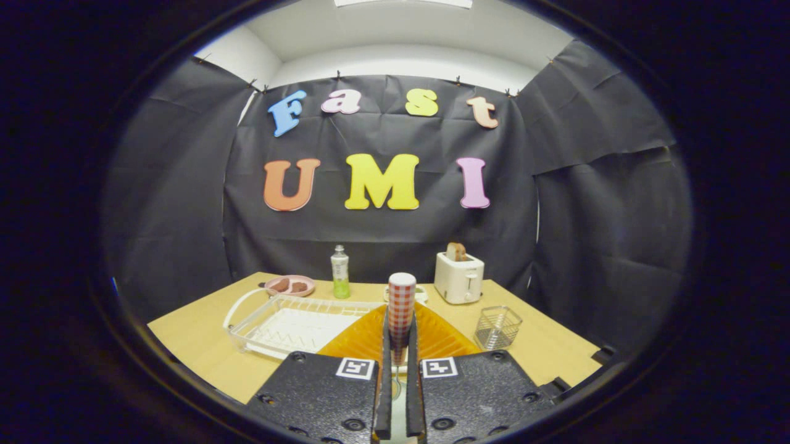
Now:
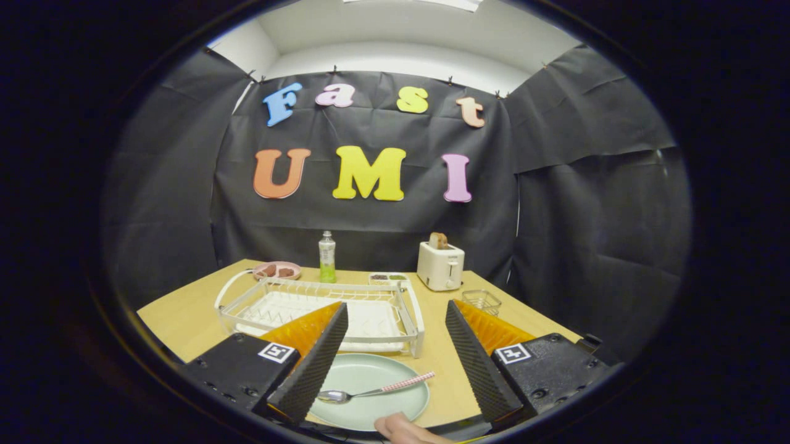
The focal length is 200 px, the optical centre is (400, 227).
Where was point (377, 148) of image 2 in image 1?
[388, 155]
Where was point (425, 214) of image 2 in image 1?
[442, 222]
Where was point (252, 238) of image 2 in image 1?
[266, 251]
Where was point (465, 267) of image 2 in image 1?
[485, 277]
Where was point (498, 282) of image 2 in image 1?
[519, 290]
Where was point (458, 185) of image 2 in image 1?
[475, 191]
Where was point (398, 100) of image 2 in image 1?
[406, 104]
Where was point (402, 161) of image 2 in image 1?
[415, 168]
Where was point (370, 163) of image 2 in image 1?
[382, 171]
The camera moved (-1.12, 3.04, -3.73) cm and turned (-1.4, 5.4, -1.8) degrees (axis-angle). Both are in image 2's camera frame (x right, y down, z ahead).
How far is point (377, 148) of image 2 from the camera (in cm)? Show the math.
Match in image 1: (388, 155)
Lens distortion: too large to triangulate
Estimated depth ~ 92.4 cm
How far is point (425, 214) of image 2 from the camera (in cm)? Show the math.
Match in image 1: (442, 222)
Lens distortion: small
Without the rotation = (442, 222) rotated by (1.4, -5.4, 1.8) degrees = (423, 218)
Shift in y = 218 - 214 = 4 px, too small to triangulate
Estimated depth ~ 97.7 cm
